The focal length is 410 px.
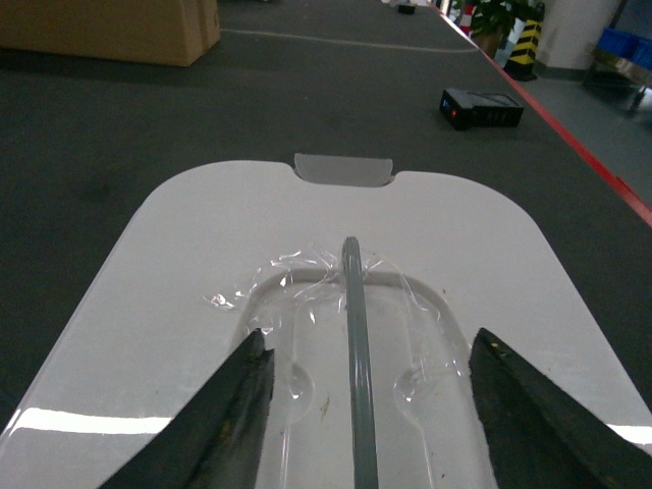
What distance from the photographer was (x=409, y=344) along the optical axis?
16.4cm

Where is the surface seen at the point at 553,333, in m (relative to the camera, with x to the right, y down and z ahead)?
(0.096, 0.035, 0.176)

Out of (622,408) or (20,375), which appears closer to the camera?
(622,408)

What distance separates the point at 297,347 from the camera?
0.551ft

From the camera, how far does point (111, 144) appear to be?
619 mm

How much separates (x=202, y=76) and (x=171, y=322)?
84.3 cm

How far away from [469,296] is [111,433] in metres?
0.150

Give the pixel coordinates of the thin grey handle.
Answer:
[354, 337]

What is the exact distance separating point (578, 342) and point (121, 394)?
0.181m

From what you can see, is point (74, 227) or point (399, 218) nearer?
point (399, 218)

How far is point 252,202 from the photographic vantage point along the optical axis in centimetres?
22.9

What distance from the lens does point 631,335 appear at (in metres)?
0.395

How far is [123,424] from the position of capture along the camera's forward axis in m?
0.131

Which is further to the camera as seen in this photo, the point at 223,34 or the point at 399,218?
the point at 223,34

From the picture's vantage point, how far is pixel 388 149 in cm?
68.4

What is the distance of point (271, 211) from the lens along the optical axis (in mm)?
224

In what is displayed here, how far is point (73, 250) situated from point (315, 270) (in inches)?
14.08

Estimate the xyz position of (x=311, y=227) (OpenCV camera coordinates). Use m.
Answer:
(-0.011, -0.013, 0.217)
